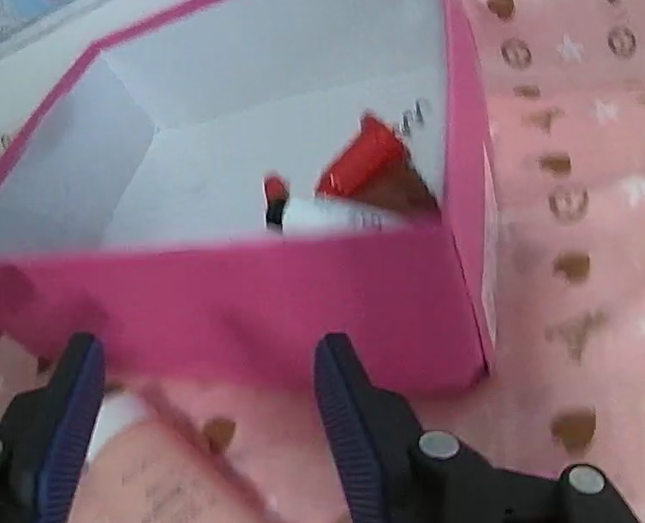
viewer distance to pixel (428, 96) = 12.8 inches.
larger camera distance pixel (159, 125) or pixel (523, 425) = Pixel (159, 125).
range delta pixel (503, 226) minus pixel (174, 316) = 1.9 inches.
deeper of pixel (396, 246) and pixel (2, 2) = Pixel (2, 2).
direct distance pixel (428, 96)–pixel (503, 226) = 4.7 inches.
